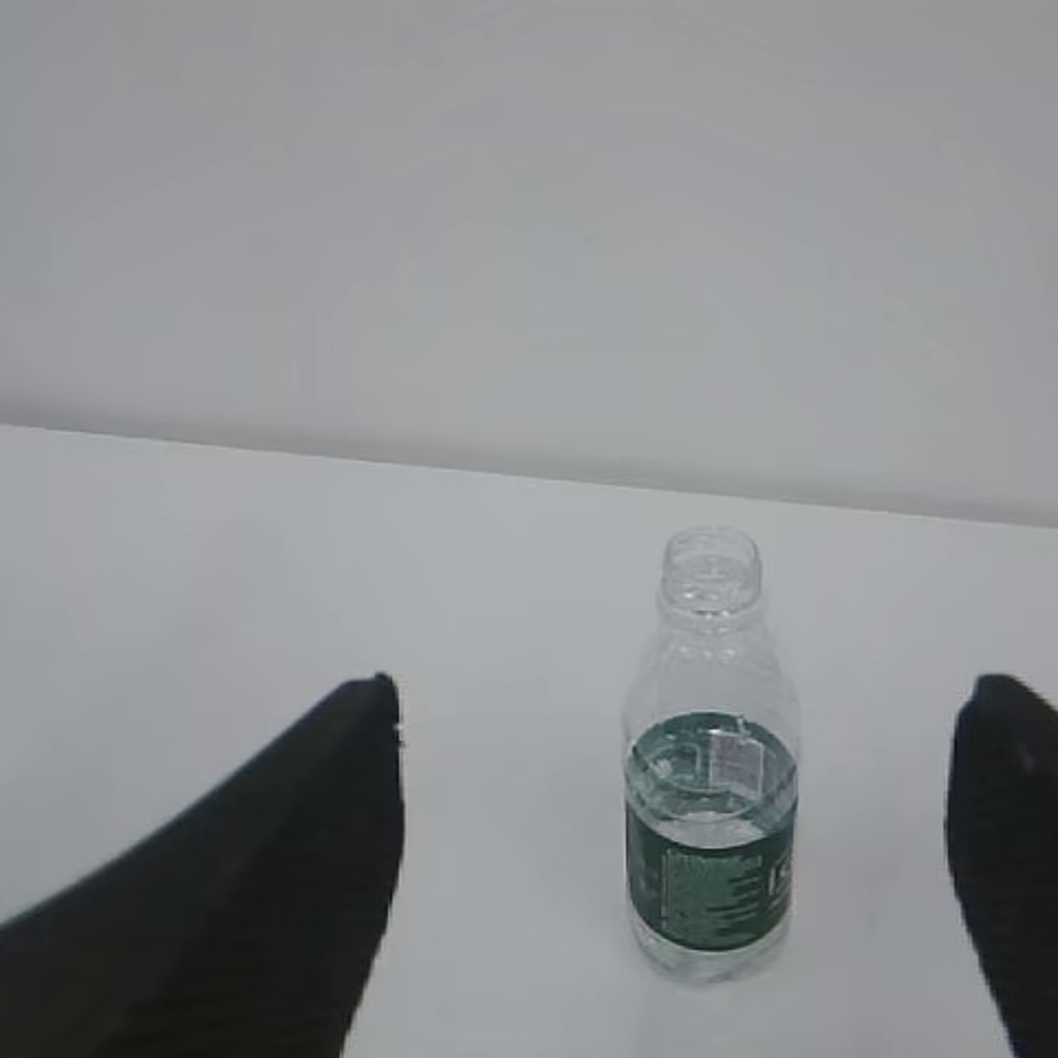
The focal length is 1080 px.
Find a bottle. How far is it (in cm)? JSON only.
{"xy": [710, 726], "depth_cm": 33.1}
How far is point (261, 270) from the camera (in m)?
0.648
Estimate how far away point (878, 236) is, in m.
0.573
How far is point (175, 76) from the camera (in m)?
0.588
